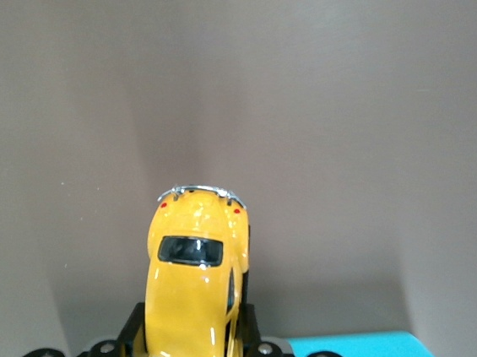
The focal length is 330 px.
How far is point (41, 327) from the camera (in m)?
0.338
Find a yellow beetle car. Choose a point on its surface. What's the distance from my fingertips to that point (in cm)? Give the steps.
Where the fingertips would meet: at (196, 322), depth ≈ 16.4 cm
Yellow beetle car: at (197, 240), depth ≈ 13.4 cm
Forward = object depth - fingertip depth = 13.4 - 16.4 = -3.0 cm
Right of the fingertips ≈ 0.3 cm
Down from the fingertips ≈ -4.5 cm
Total distance = √(forward² + right² + down²) = √((-3.0)² + 0.3² + (-4.5)²) = 5.4 cm
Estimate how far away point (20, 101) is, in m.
0.291
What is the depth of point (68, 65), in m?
0.278
